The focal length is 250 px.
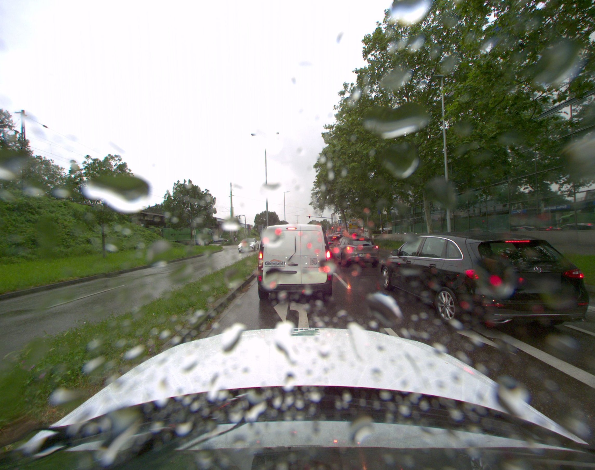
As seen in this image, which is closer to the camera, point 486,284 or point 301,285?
point 486,284

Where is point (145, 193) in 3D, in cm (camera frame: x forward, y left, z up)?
(1960, 1193, 319)

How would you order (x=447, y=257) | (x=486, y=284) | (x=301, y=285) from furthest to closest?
1. (x=301, y=285)
2. (x=447, y=257)
3. (x=486, y=284)

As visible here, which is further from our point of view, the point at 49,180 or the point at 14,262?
the point at 49,180

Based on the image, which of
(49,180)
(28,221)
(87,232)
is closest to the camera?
(28,221)

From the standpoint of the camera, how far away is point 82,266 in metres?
14.6

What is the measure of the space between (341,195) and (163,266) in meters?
24.4

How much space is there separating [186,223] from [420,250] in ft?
98.2

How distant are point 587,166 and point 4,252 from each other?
4229cm

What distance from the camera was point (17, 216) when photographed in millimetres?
18797

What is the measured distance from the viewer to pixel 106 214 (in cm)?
1805

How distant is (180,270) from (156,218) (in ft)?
141

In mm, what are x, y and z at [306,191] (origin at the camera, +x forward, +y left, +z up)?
(5624, -196, 963)

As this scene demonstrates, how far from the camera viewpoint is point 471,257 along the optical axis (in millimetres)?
3903

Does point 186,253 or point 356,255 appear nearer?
point 356,255

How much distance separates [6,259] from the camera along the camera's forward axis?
13.7m

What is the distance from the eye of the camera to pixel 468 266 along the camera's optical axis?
3.90 metres

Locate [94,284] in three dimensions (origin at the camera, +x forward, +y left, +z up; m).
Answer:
(12.32, 10.01, -2.41)

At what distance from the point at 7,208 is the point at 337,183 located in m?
29.0

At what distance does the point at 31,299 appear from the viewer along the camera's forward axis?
9.39m

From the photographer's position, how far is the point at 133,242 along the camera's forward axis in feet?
85.9

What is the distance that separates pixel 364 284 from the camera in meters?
11.3

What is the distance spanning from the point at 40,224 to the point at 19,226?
1.93 meters
